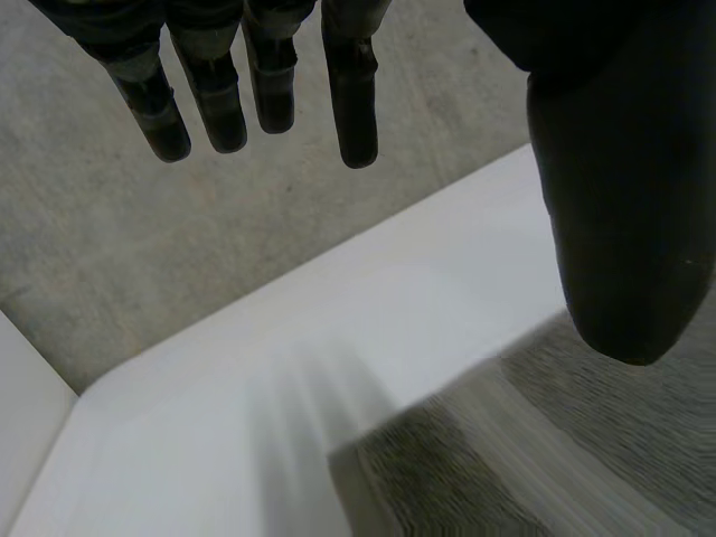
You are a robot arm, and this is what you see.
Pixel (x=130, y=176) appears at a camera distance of 50.7 centimeters.
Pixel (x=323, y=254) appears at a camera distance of 60.2 centimeters.
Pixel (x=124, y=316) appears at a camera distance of 54.7 centimeters.
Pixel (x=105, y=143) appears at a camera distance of 49.0 centimeters.
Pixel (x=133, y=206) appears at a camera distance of 51.6 centimeters.
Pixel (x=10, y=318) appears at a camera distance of 50.5 centimeters.
